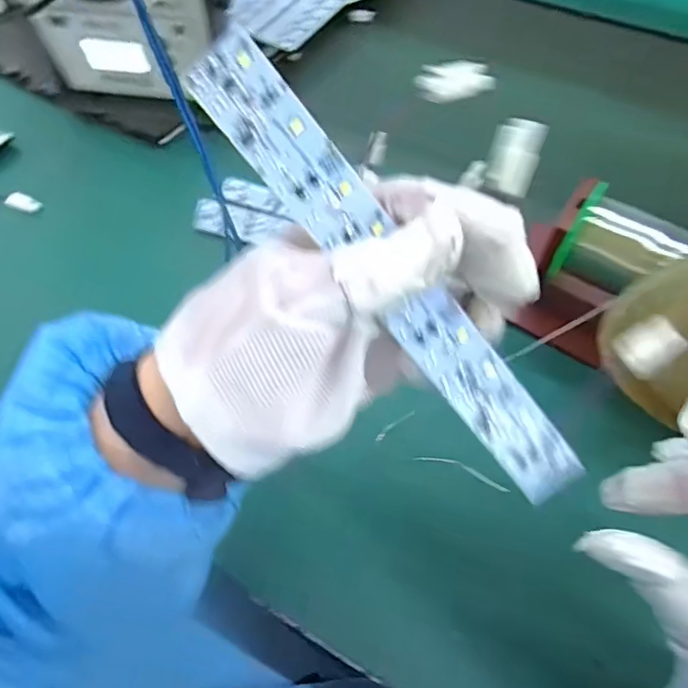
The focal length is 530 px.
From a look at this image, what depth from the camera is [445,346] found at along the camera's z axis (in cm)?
19.0

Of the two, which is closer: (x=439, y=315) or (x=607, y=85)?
(x=439, y=315)

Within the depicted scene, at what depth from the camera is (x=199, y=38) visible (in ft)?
1.514

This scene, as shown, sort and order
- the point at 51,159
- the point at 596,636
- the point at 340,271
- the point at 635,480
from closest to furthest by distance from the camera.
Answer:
the point at 340,271
the point at 635,480
the point at 596,636
the point at 51,159

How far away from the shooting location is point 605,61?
1.966 ft

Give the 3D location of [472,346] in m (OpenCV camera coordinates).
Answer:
(0.046, 0.001, 0.190)

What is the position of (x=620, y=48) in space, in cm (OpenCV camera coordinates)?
(30.5, -32.6, 58.6)

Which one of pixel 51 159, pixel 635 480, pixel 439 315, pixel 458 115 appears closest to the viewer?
pixel 439 315

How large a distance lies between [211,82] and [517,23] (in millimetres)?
622

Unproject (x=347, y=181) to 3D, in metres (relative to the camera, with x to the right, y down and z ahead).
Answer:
(0.001, -0.053, 0.172)

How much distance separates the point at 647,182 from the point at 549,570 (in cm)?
46.1

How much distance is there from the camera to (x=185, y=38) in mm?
459

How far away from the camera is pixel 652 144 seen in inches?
22.48

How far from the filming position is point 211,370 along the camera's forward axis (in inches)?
6.80

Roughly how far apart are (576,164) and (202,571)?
61.7 cm

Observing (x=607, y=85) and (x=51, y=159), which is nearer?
(x=51, y=159)

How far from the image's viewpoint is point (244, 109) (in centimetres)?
16.5

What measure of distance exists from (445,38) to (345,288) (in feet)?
2.121

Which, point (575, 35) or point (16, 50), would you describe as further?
point (575, 35)

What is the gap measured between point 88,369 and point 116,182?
0.399m

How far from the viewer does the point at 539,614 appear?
11.70 inches

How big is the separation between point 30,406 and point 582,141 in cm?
64.6

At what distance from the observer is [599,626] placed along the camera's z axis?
0.291 metres
